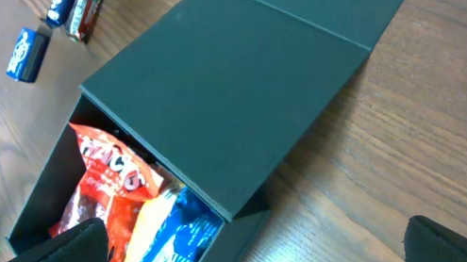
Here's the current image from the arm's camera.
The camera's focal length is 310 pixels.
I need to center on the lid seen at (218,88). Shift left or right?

left

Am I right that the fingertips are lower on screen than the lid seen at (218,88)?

yes

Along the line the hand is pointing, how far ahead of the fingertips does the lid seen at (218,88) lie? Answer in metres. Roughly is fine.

about 0.19 m

